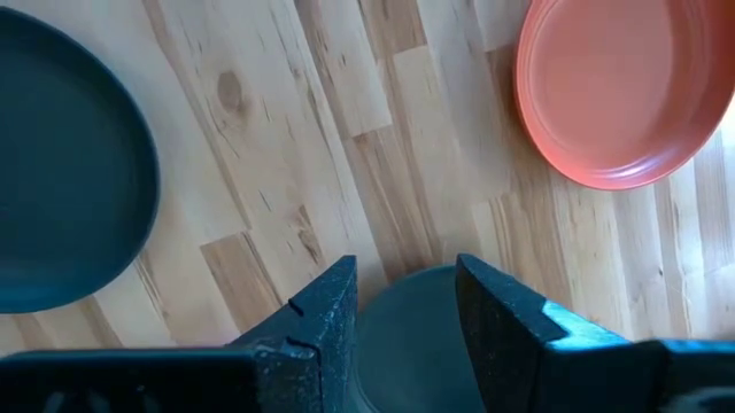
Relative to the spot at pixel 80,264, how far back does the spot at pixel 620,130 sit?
around 5.8 cm
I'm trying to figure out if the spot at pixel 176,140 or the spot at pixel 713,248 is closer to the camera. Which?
the spot at pixel 176,140
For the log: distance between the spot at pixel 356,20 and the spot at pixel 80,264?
around 27.2 cm
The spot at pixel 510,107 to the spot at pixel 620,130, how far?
around 10.8 cm
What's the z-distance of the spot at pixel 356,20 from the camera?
around 27.7 cm
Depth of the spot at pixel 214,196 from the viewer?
around 28.7 cm
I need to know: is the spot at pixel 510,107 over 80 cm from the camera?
no
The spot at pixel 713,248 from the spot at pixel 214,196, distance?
around 48.0 cm
